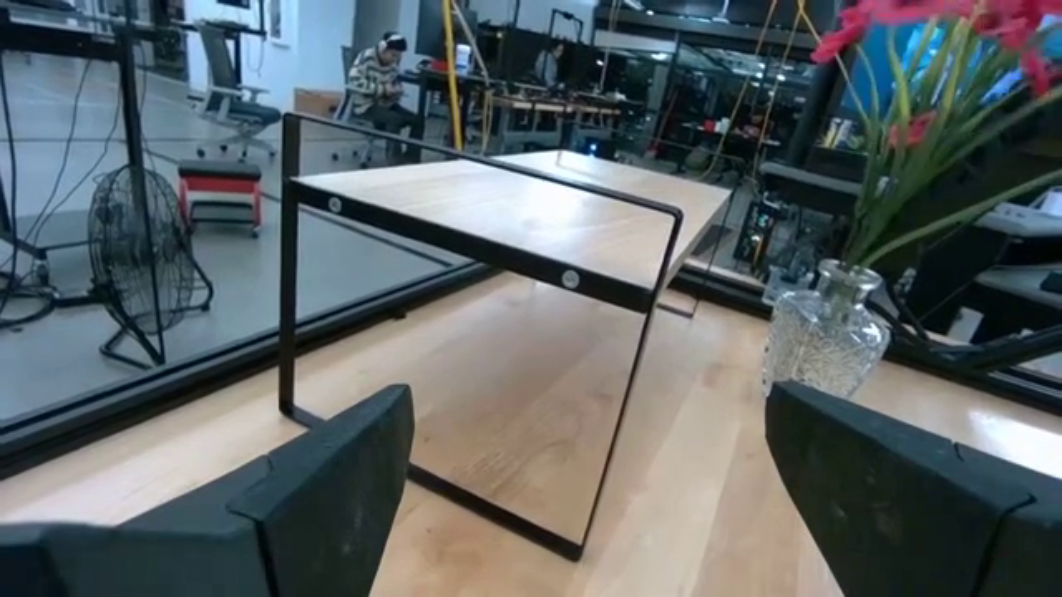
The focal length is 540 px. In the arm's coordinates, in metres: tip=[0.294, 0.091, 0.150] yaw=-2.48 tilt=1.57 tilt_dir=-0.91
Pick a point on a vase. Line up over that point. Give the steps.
Vase: at (827, 340)
Where the gripper would land: below the image
Offset right in the image ≈ 0.224 m
Offset up in the image ≈ 0.268 m
Image right, in the arm's axes = (cos(yaw), sin(yaw)) = (cos(-2.48), sin(-2.48)) = (-0.789, -0.614)
Image up, in the arm's axes = (-sin(yaw), cos(yaw)) = (0.614, -0.789)
Move = offset right · image right + offset up · image up = 0.224 · (-0.789, -0.614) + 0.268 · (0.614, -0.789) = (-0.012, -0.349) m
Target = tip + move = (0.294, 0.091) + (-0.012, -0.349) = (0.282, -0.258) m
Distance to move = √((-0.012)² + (-0.349)²) = 0.349 m
Lined up to begin with (within 0.02 m)? 0.349 ≥ 0.02, so no
